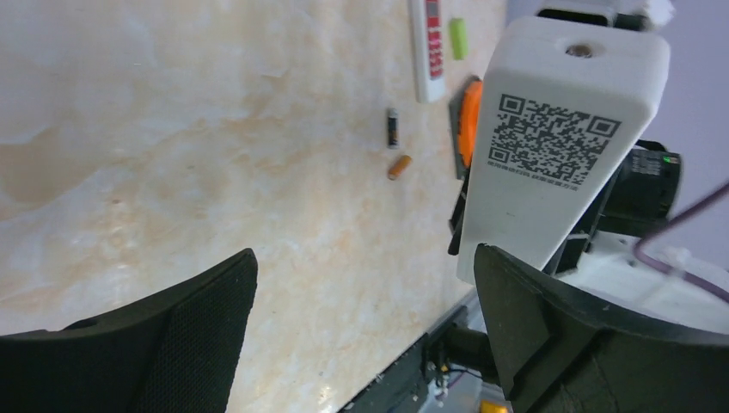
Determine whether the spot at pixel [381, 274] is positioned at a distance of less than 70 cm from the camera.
yes
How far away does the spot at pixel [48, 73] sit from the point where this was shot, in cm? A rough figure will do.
15
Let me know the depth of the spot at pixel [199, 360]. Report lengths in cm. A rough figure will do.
10
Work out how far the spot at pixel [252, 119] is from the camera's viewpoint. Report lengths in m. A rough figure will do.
0.24
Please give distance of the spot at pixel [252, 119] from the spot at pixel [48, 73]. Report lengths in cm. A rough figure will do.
11
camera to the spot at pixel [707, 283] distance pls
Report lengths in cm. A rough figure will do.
32
